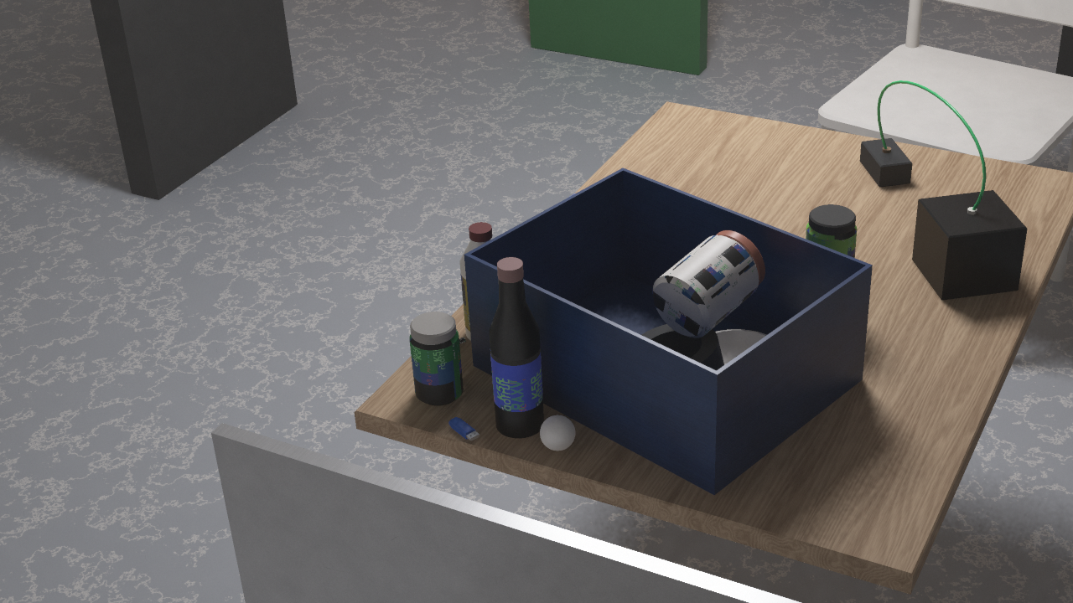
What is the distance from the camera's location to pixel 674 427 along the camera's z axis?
173.9 centimetres

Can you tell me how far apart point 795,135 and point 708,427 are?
3.072 ft

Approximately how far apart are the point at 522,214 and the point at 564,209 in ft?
5.355

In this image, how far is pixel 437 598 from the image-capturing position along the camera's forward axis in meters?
1.621

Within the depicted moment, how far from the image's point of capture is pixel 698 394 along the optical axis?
5.525 feet

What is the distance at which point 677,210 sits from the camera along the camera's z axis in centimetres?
201.7

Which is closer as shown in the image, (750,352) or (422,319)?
(750,352)

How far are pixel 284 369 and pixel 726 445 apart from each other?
1.582 metres

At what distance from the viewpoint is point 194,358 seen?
10.405 feet

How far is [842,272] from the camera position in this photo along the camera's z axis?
1.858 metres

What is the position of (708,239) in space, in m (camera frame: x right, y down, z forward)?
(0.213, -0.077, 1.871)

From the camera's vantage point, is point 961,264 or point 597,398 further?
point 961,264

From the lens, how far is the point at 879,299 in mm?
2072

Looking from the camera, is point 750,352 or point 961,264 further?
point 961,264

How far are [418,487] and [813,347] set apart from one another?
520 millimetres

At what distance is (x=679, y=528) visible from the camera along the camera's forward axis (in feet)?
8.700

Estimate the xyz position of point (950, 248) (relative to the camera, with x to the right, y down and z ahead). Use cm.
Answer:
(55.1, -7.1, 201.6)
